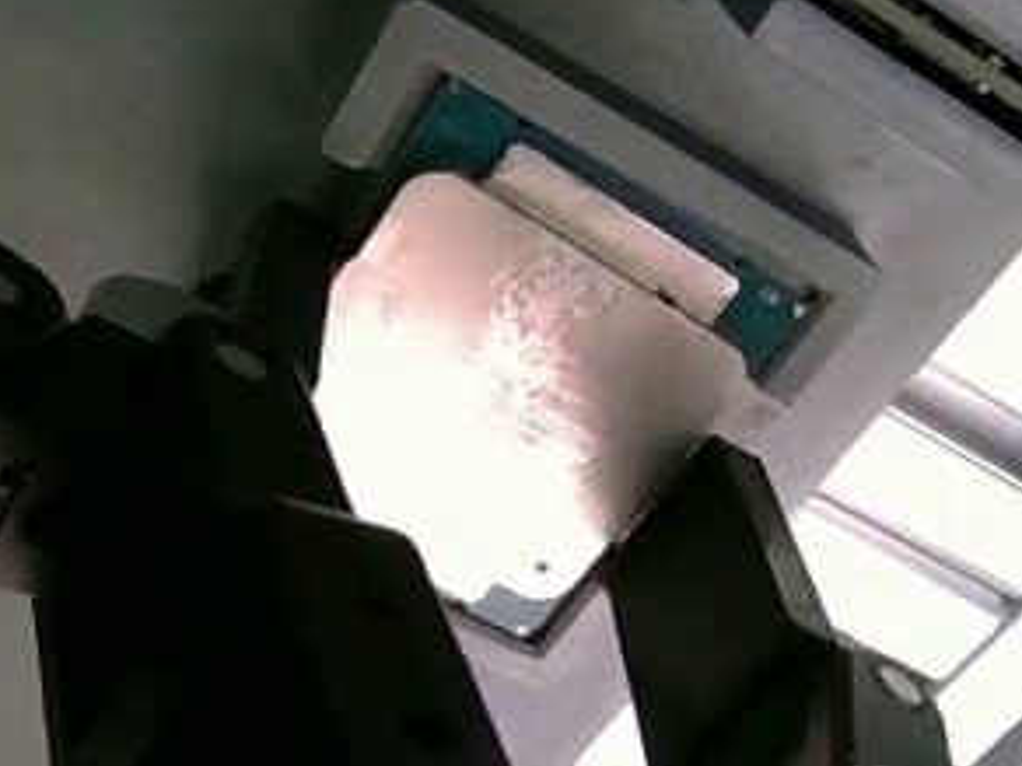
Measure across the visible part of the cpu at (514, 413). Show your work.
True size ≈ 4.2 cm
Opposite edges: (338, 276), (639, 511)
Size in pixels = √((639 − 338)² + (511 − 276)²) = 382 px
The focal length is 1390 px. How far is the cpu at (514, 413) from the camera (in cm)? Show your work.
Distance = focal length × true size / size in pixels = 1390 × 4.2 / 382 = 15.3 cm
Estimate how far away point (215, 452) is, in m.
0.101
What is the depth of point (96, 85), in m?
0.144
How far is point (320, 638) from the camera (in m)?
0.084
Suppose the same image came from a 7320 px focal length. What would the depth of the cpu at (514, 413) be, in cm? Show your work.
Distance = focal length × true size / size in pixels = 7320 × 4.2 / 382 = 80.5 cm
